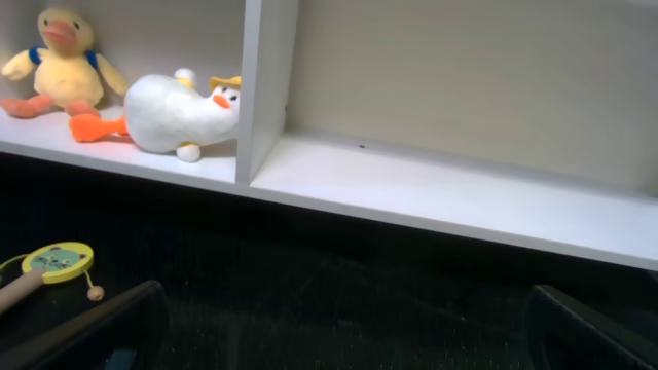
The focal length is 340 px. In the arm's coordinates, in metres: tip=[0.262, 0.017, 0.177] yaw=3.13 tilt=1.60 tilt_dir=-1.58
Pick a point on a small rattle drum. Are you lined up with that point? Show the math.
Small rattle drum: at (51, 261)
Spot straight below the gripper: below the image
Offset right in the image ~ -0.224 m
Offset up in the image ~ 0.152 m
Image right, in the arm's axes = (cos(yaw), sin(yaw)) = (cos(3.13), sin(3.13)) = (-1.000, 0.012)
Image up, in the arm's axes = (-sin(yaw), cos(yaw)) = (-0.012, -1.000)
Move = offset right * image right + offset up * image up = -0.224 * (-1.000, 0.012) + 0.152 * (-0.012, -1.000) = (0.222, -0.155) m
Goal = tip + move = (0.262, 0.017) + (0.222, -0.155) = (0.484, -0.138) m
Distance to move = sqrt(0.222**2 + (-0.155)**2) = 0.271 m
Lined up (within 0.02 m)? 0.271 >= 0.02, so no
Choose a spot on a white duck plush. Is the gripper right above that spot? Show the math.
White duck plush: at (181, 113)
Spot straight below the gripper: below the image
Offset right in the image ~ -0.137 m
Offset up in the image ~ 0.233 m
Image right, in the arm's axes = (cos(yaw), sin(yaw)) = (cos(3.13), sin(3.13)) = (-1.000, 0.012)
Image up, in the arm's axes = (-sin(yaw), cos(yaw)) = (-0.012, -1.000)
Move = offset right * image right + offset up * image up = -0.137 * (-1.000, 0.012) + 0.233 * (-0.012, -1.000) = (0.134, -0.235) m
Goal = tip + move = (0.262, 0.017) + (0.134, -0.235) = (0.396, -0.218) m
Distance to move = sqrt(0.134**2 + (-0.235)**2) = 0.271 m
Lined up (within 0.02 m)? 0.271 >= 0.02, so no
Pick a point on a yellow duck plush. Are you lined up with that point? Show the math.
Yellow duck plush: at (51, 57)
Spot straight below the gripper: below the image
Offset right in the image ~ -0.314 m
Offset up in the image ~ 0.319 m
Image right, in the arm's axes = (cos(yaw), sin(yaw)) = (cos(3.13), sin(3.13)) = (-1.000, 0.012)
Image up, in the arm's axes = (-sin(yaw), cos(yaw)) = (-0.012, -1.000)
Move = offset right * image right + offset up * image up = -0.314 * (-1.000, 0.012) + 0.319 * (-0.012, -1.000) = (0.310, -0.323) m
Goal = tip + move = (0.262, 0.017) + (0.310, -0.323) = (0.572, -0.306) m
Distance to move = sqrt(0.310**2 + (-0.323)**2) = 0.448 m
Lined up (within 0.02 m)? 0.448 >= 0.02, so no
